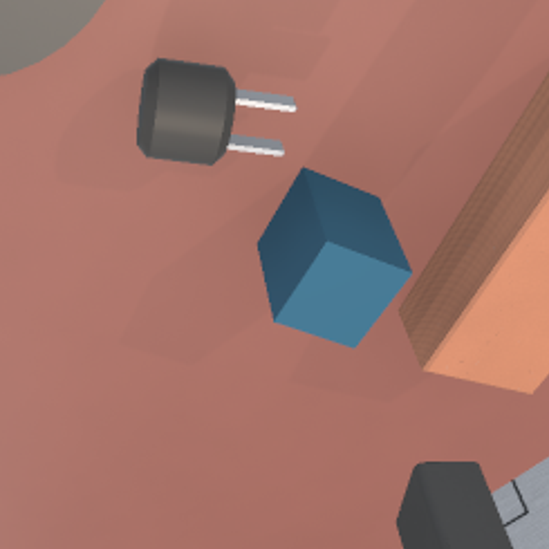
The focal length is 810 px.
In this image, the depth of the charger @ (198, 113) is roughly 21cm.
When the block @ (330, 258) and the spot at (137, 256) are compared by distance to the camera, the closer is the block @ (330, 258).
The image puts the spot at (312, 319) at a depth of 24cm.
In camera coordinates, the spot at (202, 435) has a depth of 32cm.
